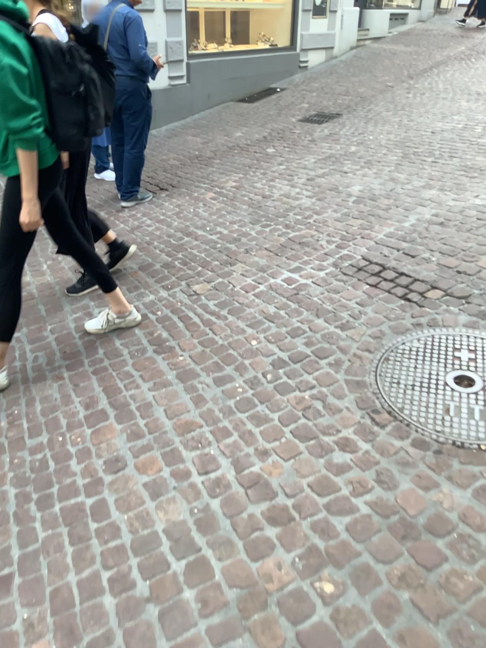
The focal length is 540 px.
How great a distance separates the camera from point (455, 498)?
1.71 meters

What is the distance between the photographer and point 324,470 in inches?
73.1

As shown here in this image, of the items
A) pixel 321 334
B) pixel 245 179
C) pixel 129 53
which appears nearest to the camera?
pixel 321 334

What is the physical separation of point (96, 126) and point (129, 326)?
3.33ft

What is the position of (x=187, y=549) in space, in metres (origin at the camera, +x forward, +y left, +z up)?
(1.63, 0.17, -0.71)

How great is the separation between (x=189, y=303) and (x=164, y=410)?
0.89 metres

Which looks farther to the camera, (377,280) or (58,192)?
(377,280)

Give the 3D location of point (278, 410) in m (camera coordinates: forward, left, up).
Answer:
(2.15, -0.15, -0.37)

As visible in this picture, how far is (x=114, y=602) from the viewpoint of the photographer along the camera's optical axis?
1503 mm

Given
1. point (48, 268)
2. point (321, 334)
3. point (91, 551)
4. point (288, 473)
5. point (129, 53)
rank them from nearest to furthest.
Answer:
point (91, 551), point (288, 473), point (321, 334), point (48, 268), point (129, 53)

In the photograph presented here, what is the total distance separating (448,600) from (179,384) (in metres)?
1.31

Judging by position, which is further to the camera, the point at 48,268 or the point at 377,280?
the point at 48,268

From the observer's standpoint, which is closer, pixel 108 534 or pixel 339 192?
pixel 108 534

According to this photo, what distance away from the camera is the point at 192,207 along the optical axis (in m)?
4.34

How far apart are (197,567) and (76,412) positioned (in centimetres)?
94

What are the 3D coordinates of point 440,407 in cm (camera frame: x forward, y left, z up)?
(210, -78, -36)

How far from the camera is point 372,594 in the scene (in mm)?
1465

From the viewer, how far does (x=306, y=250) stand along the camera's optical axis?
3412 millimetres

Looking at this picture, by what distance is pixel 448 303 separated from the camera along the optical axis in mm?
2736

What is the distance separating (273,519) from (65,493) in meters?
0.73

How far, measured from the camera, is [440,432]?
6.52ft

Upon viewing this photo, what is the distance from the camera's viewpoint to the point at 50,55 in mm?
1987

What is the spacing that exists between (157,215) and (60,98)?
224 centimetres
